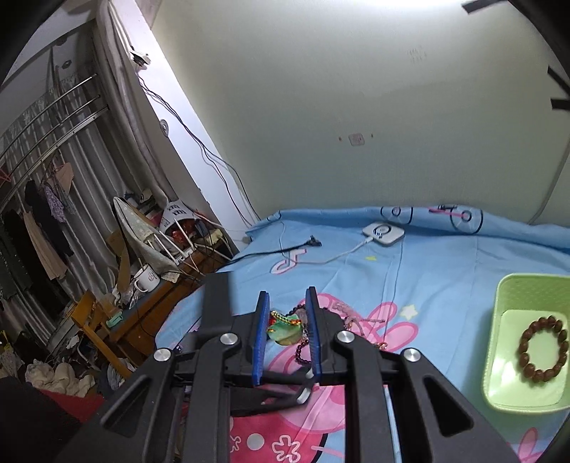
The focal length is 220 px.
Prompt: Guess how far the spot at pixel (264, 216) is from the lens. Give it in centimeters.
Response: ~85.5 cm

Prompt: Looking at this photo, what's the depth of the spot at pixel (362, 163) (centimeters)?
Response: ~42.9 cm

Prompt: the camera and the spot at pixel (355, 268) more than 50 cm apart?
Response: No

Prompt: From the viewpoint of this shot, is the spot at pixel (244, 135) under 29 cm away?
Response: No

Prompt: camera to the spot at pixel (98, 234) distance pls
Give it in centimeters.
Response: ~134.4 cm

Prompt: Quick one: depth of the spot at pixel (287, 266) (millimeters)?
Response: ~529 mm

